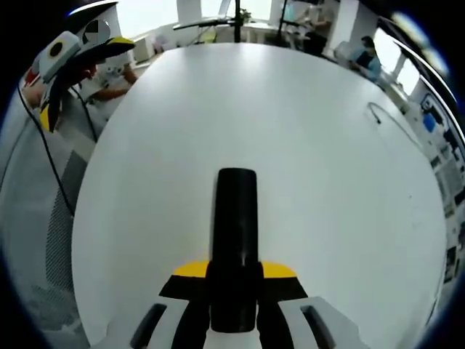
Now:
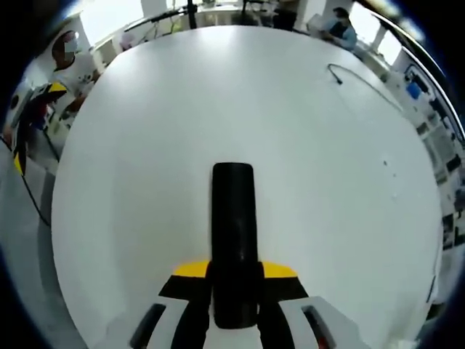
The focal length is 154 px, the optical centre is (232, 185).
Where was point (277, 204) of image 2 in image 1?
[350, 227]
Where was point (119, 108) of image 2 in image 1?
[188, 106]
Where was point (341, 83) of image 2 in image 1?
[380, 122]
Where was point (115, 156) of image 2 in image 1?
[194, 158]
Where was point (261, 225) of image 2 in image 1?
[341, 243]
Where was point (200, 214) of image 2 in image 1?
[300, 232]
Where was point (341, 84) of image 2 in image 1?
[380, 124]
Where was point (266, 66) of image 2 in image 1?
[327, 101]
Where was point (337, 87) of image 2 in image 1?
[377, 126]
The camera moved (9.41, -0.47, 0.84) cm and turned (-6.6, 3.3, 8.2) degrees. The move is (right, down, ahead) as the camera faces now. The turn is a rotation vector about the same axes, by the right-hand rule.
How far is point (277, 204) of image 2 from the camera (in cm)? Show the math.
Same point in image 1: (350, 227)
Lens distortion: too large to triangulate
Estimated depth: about 14.2 cm
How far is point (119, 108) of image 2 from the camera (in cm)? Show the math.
Same point in image 1: (188, 106)
Lens distortion: too large to triangulate
Estimated depth: about 18.6 cm
